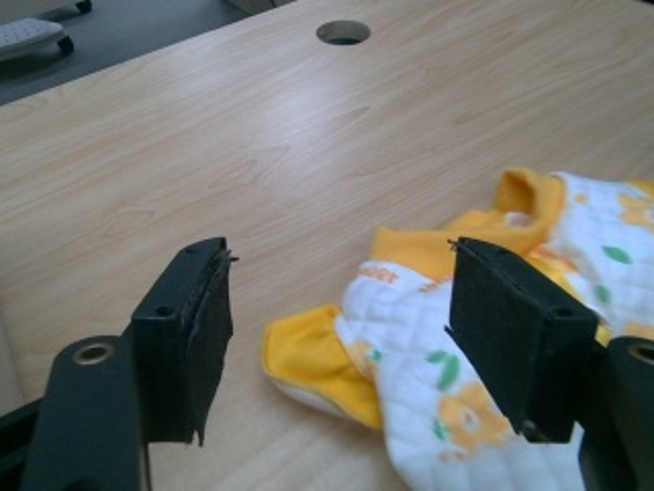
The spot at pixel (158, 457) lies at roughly 175mm from the camera.
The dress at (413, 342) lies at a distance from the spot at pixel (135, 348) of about 126mm.
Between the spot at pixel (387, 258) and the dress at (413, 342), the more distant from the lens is the spot at pixel (387, 258).
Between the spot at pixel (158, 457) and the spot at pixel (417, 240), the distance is 149mm.
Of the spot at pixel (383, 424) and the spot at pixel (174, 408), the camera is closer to the spot at pixel (174, 408).
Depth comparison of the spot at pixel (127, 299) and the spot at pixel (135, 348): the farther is the spot at pixel (127, 299).
